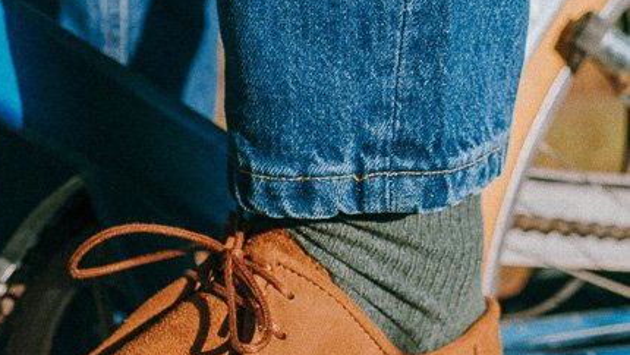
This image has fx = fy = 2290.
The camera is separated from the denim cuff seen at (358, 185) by 99.9 centimetres.
